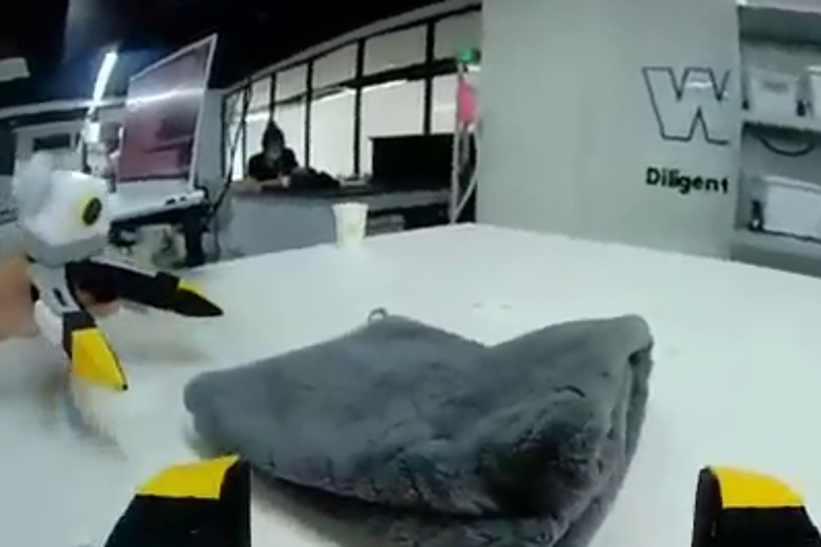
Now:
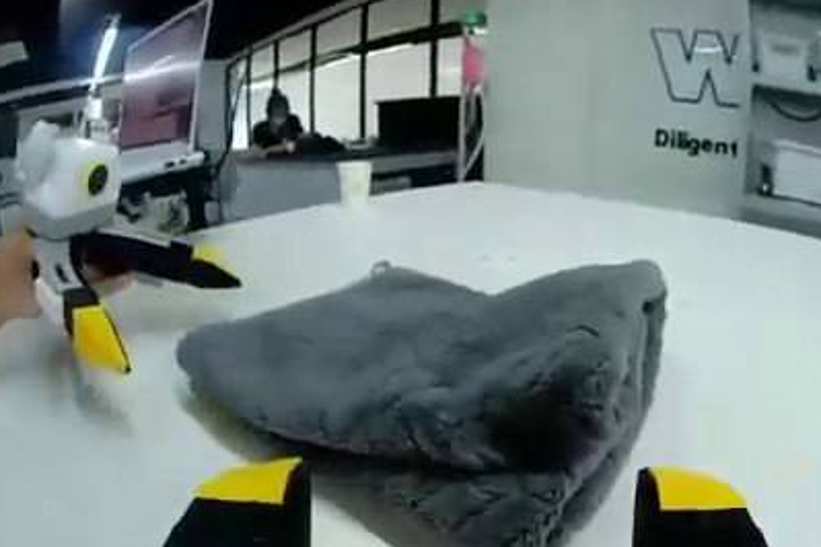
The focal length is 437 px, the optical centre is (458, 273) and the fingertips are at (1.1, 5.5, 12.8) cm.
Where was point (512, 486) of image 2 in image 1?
[506, 530]
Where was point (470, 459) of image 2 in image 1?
[467, 507]
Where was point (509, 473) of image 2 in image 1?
[502, 519]
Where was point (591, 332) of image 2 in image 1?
[577, 392]
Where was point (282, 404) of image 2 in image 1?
[290, 451]
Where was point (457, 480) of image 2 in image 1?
[456, 525]
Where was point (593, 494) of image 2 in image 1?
[579, 537]
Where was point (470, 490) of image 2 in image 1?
[467, 533]
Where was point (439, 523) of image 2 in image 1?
out of view
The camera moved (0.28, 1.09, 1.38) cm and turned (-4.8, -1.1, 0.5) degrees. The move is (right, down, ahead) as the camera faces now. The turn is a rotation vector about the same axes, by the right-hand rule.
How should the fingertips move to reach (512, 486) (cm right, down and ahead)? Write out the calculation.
Same point in image 1: (506, 530)
Lens distortion: too large to triangulate
Estimated depth ≈ 13.0 cm
Right of the camera ≈ 1.8 cm
Down from the camera ≈ 7.0 cm
Offset = (right, down, depth) - fingertips = (1.8, 7.0, 13.0) - (1.1, 5.5, 12.8) = (0.7, 1.5, 0.2) cm
Between the fingers? maybe
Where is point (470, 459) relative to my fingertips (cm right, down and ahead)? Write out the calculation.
Same point in image 1: (467, 507)
Lens distortion: too large to triangulate
Estimated depth ≈ 13.8 cm
Right of the camera ≈ 0.4 cm
Down from the camera ≈ 6.3 cm
Offset = (right, down, depth) - fingertips = (0.4, 6.3, 13.8) - (1.1, 5.5, 12.8) = (-0.7, 0.8, 1.0) cm
Between the fingers? maybe
